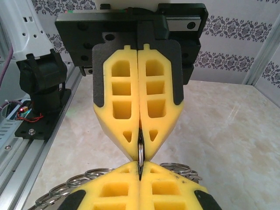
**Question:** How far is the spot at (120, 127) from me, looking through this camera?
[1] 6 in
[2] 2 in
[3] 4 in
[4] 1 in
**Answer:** [3] 4 in

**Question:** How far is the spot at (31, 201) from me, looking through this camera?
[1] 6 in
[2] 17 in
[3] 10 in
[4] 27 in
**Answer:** [3] 10 in

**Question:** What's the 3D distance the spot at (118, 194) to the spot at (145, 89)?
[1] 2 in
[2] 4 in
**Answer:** [1] 2 in

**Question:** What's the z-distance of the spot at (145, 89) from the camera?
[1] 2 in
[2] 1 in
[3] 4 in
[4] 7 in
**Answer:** [3] 4 in

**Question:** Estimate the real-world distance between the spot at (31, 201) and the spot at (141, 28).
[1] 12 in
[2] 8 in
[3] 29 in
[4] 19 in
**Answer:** [1] 12 in

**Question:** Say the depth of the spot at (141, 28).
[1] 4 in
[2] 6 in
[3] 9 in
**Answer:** [1] 4 in

